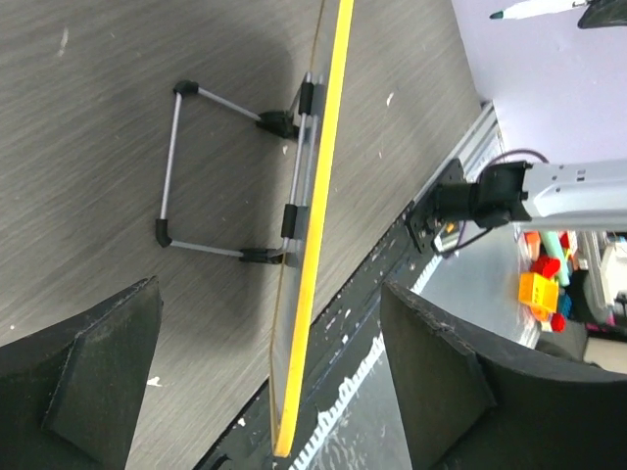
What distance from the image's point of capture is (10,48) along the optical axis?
0.941 feet

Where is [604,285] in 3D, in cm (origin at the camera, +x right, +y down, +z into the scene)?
(98.9, 17.3, 152.3)

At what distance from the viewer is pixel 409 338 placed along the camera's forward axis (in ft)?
0.390

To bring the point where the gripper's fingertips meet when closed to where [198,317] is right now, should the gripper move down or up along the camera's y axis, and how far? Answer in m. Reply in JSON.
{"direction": "down", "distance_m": 0.062}

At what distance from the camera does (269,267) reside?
0.466m

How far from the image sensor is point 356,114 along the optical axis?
578 mm

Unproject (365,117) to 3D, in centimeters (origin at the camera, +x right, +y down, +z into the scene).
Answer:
(7.1, -16.3, 59.5)

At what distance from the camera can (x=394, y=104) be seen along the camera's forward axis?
2.119ft

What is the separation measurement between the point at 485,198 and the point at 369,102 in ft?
0.706

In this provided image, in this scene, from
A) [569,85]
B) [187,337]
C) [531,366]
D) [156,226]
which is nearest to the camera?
[531,366]

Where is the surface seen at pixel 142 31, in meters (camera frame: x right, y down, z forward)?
(-0.151, -0.179, 0.360)

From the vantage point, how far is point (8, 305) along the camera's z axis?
28.6cm

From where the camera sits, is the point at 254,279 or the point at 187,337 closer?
the point at 187,337

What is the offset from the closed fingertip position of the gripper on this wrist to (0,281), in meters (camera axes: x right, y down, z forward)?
(-0.209, 0.015, 0.134)

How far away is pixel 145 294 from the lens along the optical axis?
0.415 feet

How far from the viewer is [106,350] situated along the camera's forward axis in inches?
3.79

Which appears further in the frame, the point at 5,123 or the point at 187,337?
the point at 187,337

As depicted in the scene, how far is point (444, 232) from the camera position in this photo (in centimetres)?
73.1

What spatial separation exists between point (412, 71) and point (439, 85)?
3.37 inches

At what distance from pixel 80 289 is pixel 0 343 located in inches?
2.58

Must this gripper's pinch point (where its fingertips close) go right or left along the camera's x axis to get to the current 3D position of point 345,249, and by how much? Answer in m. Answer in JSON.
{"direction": "right", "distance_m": 0.056}

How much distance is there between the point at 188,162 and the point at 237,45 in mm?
140

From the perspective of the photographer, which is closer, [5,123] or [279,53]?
[5,123]

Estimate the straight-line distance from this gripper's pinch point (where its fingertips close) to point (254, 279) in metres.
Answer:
0.308

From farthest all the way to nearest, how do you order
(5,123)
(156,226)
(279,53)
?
(279,53), (156,226), (5,123)

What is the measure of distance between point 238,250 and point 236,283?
3.5cm

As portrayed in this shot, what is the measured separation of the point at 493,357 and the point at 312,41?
1.661 ft
